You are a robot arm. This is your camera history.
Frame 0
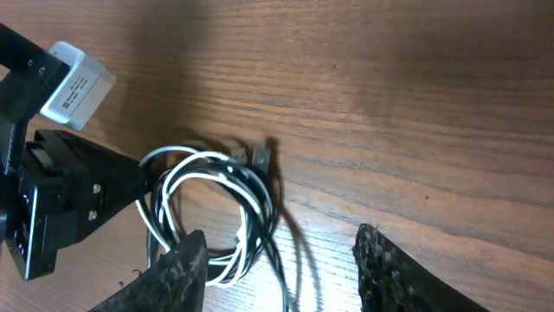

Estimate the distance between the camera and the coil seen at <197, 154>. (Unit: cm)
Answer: 22.7
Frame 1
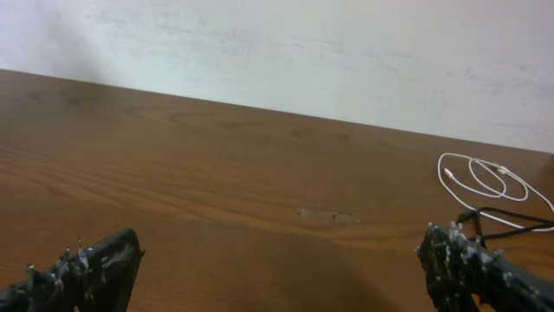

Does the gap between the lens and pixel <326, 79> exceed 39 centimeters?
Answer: Yep.
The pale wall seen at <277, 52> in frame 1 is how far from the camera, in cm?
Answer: 56.0
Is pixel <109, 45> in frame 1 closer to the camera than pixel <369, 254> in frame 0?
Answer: Nope.
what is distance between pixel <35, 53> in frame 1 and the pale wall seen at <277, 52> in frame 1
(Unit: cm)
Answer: 54.1
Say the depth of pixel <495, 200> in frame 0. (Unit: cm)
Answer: 16.9
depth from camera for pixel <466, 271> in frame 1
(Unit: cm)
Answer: 7.3
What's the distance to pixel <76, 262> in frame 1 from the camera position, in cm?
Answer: 7.1
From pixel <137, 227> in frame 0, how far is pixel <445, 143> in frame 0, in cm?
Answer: 26.8
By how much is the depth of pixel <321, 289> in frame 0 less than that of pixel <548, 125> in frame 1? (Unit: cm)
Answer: 36.2
